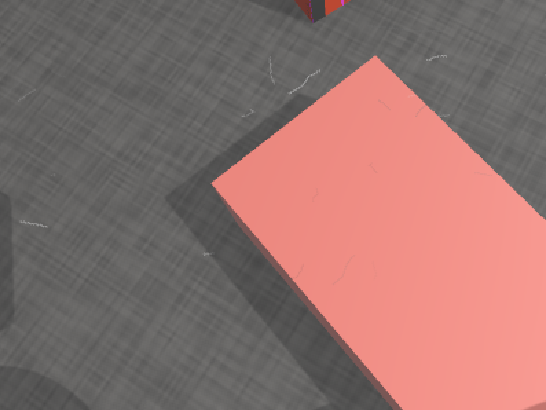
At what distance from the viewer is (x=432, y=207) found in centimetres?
14.3

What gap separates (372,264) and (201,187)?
7.4 centimetres

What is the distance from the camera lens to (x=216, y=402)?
17.1 centimetres

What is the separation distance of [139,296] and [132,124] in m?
0.059

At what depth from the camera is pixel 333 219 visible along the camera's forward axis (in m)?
0.146

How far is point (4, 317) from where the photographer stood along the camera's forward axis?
7.45 inches

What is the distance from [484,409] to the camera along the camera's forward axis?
0.126 m

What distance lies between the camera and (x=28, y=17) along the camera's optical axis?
0.227 meters

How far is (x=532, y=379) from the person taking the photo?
0.126m

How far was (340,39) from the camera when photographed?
0.675 ft

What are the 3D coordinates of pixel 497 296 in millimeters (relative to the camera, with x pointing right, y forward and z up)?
(52, 134, -21)

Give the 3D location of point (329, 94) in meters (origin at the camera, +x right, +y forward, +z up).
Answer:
(0.015, 0.157, 0.029)
